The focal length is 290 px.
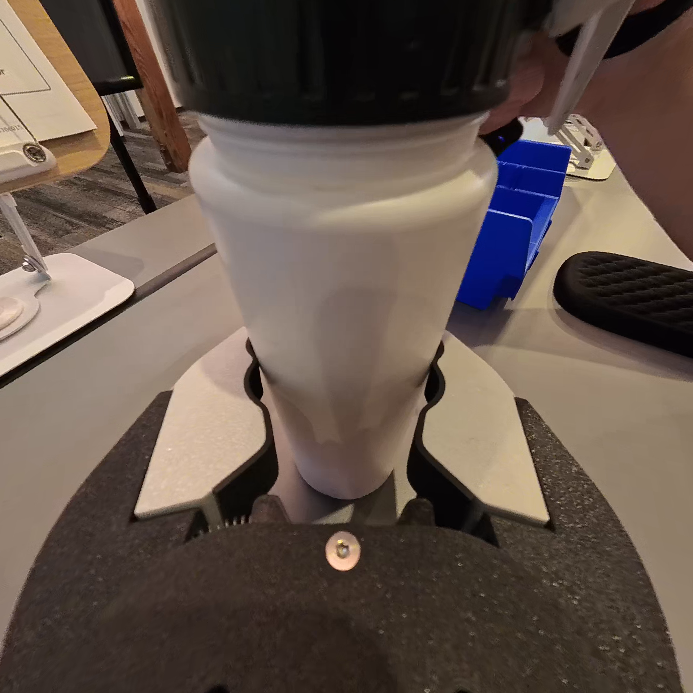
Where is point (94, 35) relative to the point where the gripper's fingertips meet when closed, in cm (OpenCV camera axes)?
(-50.4, -61.5, 43.8)

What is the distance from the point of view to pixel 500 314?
0.298m

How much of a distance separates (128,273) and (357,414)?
0.379 meters

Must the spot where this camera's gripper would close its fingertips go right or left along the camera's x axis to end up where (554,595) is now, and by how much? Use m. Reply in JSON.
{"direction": "right", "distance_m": 0.035}

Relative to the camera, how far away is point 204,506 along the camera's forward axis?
6.0 centimetres

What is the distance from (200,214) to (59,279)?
201 millimetres

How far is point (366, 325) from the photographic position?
0.229 feet

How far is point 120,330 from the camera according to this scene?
0.284m

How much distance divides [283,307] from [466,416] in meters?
0.058

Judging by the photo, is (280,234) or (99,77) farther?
(99,77)

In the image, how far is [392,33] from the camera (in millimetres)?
38

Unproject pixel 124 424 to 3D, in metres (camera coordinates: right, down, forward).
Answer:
(-0.167, 0.059, 0.219)

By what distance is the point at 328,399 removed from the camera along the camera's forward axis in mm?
94

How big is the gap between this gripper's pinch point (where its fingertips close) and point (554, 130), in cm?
10.7

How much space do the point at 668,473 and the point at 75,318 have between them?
50.8cm

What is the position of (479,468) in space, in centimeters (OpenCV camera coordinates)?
(3.1, 2.8, 6.8)

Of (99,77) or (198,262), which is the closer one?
(198,262)

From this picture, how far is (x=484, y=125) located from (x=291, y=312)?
19.3 centimetres

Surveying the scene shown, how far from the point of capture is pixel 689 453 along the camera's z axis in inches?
8.01

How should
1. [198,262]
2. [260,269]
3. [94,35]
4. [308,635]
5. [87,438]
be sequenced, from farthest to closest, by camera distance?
[94,35] → [198,262] → [87,438] → [260,269] → [308,635]

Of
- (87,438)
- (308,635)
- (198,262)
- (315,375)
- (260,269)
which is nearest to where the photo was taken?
(308,635)

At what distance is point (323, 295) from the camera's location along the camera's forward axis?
2.51 inches

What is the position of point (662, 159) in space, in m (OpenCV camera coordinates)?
(0.204, -0.120, 0.187)

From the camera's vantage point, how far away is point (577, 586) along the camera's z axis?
0.161 feet

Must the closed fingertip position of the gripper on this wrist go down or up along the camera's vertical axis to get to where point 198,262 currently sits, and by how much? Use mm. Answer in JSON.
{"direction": "up", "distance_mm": 96}

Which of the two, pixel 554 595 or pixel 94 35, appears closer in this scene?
pixel 554 595

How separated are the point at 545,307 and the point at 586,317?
0.036 meters
